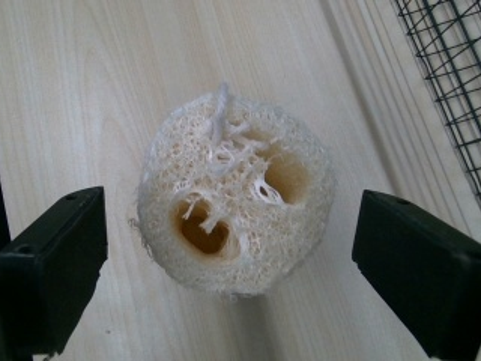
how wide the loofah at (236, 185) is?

The loofah at (236, 185) is approximately 2.3 inches in width.

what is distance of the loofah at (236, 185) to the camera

The loofah at (236, 185) has a depth from the camera of 3.9 inches.

